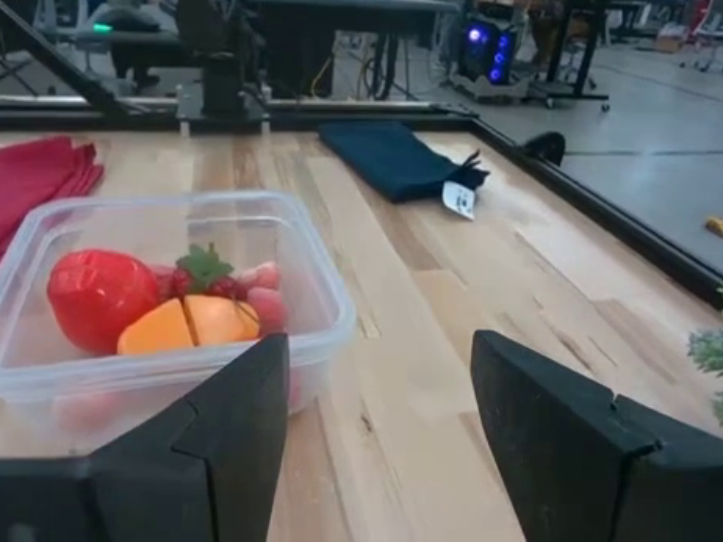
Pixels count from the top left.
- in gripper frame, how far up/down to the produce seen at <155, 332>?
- 7.6 cm down.
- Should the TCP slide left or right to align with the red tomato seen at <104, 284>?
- Left.
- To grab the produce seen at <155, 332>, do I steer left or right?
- Left.
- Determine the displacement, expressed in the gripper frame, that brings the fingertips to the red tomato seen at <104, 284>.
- 13.8 cm to the left, then 5.4 cm down, then 16.2 cm forward.
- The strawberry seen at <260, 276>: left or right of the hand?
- Left.
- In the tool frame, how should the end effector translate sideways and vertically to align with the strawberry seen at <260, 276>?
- 5.9 cm to the left, then 7.1 cm down.
